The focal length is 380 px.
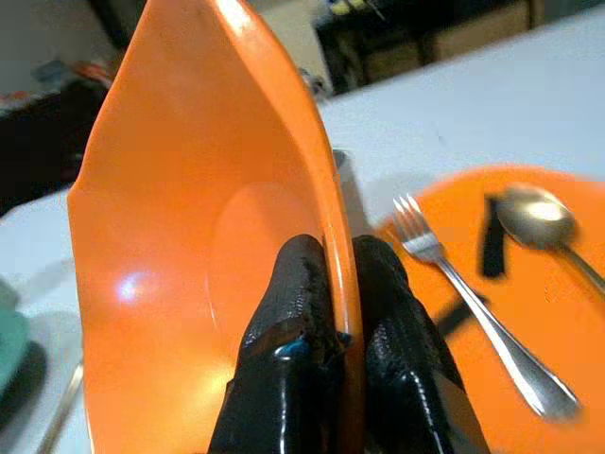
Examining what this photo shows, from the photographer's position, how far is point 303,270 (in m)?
0.071

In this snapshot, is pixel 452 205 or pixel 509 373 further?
pixel 452 205

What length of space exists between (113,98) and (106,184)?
53 mm

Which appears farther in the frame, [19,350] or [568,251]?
[19,350]

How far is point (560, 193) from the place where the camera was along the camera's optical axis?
260mm

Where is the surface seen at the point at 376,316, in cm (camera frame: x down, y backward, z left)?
(1.6, -6.7, -1.3)

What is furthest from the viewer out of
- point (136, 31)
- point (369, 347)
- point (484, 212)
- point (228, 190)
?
point (484, 212)

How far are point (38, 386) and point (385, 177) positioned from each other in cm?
36.4

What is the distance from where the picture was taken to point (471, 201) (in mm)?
284

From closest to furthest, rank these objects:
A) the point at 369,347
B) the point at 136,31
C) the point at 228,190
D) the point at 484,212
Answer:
1. the point at 369,347
2. the point at 136,31
3. the point at 228,190
4. the point at 484,212

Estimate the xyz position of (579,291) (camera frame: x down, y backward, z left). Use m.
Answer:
(0.037, -0.205, -0.151)

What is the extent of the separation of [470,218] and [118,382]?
9.53 inches

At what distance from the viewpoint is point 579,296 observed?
0.665 ft

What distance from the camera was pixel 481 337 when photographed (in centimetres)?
20.6

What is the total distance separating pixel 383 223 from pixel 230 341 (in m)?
0.162

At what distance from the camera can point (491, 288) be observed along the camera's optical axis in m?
0.226

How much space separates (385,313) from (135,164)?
15.1 centimetres

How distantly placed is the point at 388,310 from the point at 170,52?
10.6 centimetres

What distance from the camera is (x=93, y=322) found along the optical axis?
7.92 inches

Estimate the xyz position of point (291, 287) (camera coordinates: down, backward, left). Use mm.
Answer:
(11, -69, 2)

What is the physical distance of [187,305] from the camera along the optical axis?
0.200m

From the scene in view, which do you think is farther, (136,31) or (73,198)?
(73,198)

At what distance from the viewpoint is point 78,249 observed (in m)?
0.201
